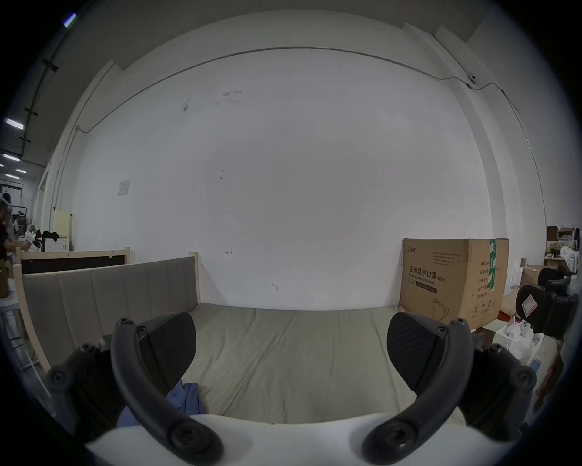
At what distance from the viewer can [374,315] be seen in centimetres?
94.6

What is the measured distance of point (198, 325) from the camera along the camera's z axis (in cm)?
78.0

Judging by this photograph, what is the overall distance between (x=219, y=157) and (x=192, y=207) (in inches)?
17.31

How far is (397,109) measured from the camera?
1127 millimetres

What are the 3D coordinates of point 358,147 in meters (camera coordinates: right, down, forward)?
(0.513, -0.655, 1.144)

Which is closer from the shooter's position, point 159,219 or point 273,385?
point 273,385

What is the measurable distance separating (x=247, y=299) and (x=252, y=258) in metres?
0.300

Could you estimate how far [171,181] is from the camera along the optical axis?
1.208 m

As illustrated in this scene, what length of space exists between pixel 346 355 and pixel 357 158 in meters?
1.228

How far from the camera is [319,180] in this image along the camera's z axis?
1.151 metres

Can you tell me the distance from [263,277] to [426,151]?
1717 mm

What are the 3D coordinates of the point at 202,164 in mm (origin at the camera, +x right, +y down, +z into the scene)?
(-710, -559, 1199)

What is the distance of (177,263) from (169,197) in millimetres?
658

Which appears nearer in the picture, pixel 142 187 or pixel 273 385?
pixel 273 385

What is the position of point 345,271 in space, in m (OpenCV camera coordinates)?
(0.367, 0.254, 1.117)

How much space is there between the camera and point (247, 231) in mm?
1159

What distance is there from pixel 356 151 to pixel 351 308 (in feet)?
3.759

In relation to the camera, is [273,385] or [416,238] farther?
[416,238]

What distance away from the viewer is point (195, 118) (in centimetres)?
122.8

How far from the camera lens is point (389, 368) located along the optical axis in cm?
44.1

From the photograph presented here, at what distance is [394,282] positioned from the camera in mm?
1093
